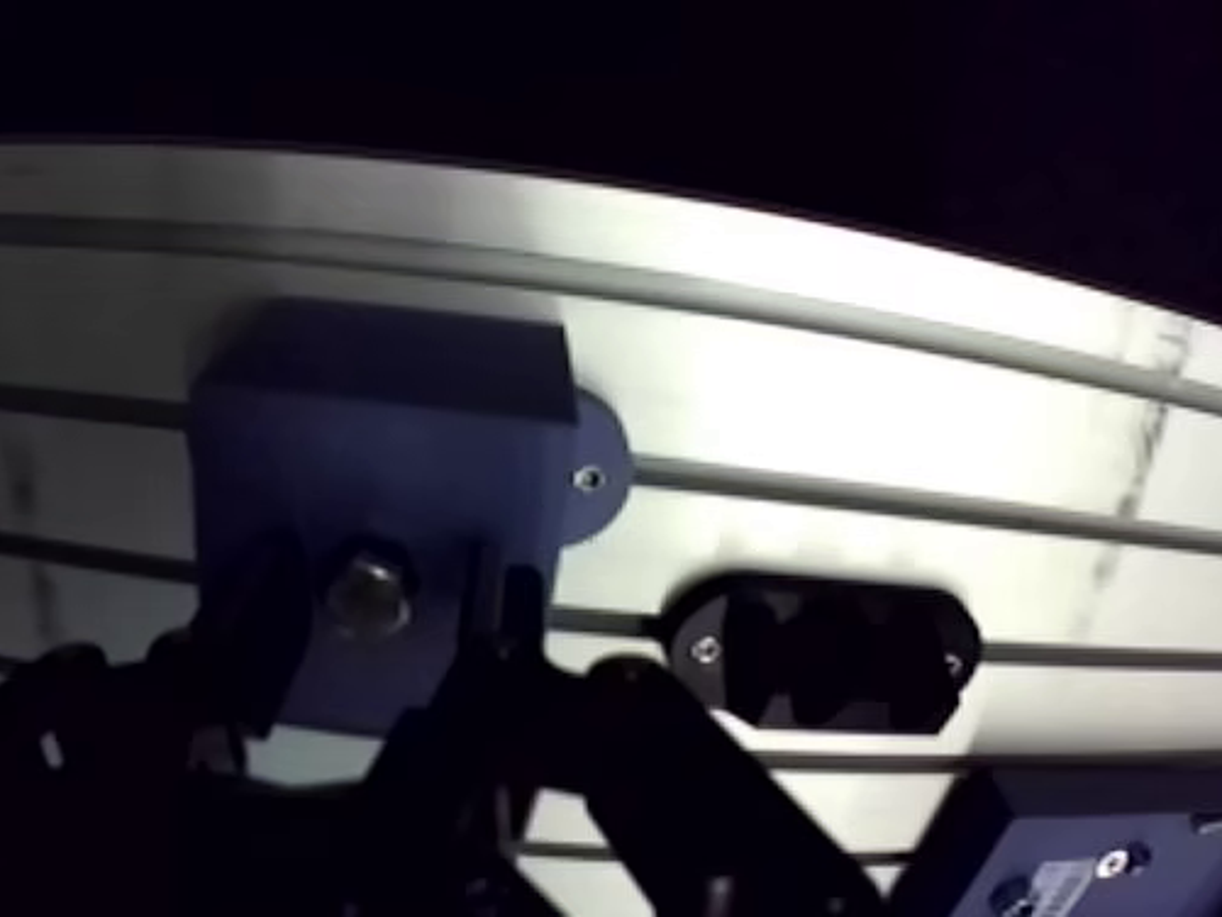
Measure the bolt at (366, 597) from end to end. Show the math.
Real size ≈ 1.6 cm
Endpoints: (340, 571), (399, 629)
Size in the image = sqrt((399 - 340)^2 + (629 - 571)^2) = 83 px
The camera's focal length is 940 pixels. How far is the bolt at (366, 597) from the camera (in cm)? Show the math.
Depth = focal length * real size / size in the image = 940 * 1.6 / 83 = 18.1 cm
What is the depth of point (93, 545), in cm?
26.0
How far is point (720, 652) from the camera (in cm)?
26.9
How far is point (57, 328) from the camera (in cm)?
23.1
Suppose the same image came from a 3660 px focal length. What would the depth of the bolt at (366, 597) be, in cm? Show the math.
Depth = focal length * real size / size in the image = 3660 * 1.6 / 83 = 70.6 cm
